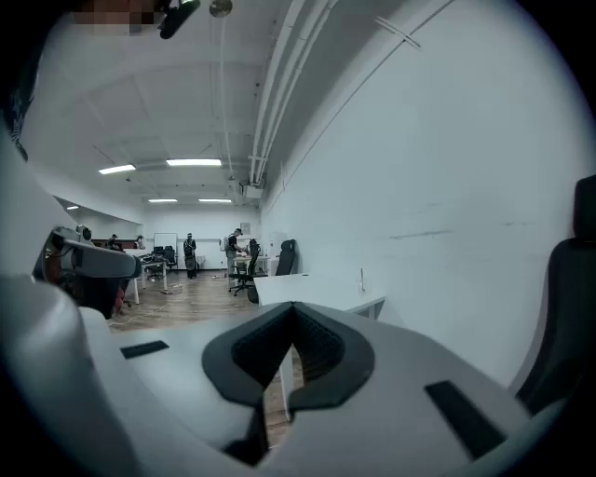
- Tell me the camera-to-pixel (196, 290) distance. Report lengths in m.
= 3.13
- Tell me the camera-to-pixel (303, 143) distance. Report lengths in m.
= 1.74
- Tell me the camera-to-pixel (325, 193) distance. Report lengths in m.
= 1.27
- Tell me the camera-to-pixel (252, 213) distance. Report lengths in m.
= 5.96
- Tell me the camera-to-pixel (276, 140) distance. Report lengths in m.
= 3.24
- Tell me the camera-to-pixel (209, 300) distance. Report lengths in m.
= 2.57
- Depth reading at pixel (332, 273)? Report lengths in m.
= 1.15
